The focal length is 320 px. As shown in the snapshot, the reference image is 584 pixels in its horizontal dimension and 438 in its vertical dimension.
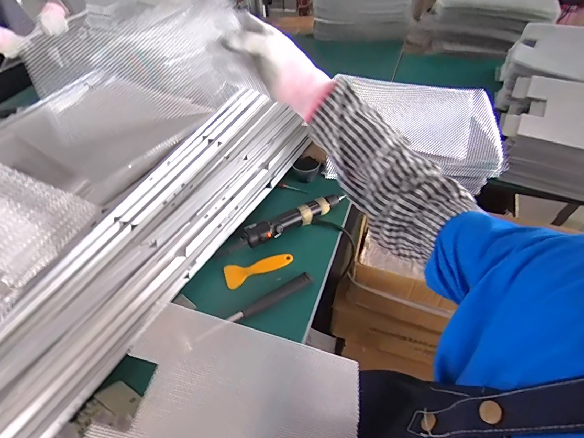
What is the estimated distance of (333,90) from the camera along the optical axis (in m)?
0.410

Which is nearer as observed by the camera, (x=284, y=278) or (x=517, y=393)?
(x=517, y=393)

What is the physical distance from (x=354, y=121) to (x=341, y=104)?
0.091ft

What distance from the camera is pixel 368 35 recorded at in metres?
1.112

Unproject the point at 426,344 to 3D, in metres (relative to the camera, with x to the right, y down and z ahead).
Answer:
(0.344, 0.322, 0.820)

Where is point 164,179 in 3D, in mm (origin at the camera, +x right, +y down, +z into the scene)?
(-258, -79, 645)

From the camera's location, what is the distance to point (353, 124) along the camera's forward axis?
418mm

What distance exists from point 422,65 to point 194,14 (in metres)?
0.777

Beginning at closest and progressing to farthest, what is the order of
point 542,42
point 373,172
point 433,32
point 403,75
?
point 373,172
point 542,42
point 433,32
point 403,75

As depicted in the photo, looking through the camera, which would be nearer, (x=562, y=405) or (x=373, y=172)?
(x=562, y=405)

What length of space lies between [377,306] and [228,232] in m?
0.404

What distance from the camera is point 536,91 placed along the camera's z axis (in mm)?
692

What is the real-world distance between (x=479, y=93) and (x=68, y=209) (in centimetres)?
80.2

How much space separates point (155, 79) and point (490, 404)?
0.890 metres

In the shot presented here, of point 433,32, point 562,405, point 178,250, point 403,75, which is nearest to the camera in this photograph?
point 562,405

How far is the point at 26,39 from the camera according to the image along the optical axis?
1066mm

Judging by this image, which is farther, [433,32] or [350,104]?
[433,32]

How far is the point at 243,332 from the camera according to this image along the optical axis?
502mm

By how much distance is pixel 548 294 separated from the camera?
21.7 cm

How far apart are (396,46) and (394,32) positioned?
53mm

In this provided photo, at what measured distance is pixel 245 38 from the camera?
0.420 meters

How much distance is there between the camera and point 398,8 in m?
0.982

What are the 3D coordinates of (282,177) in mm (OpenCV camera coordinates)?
(-21, -92, 719)
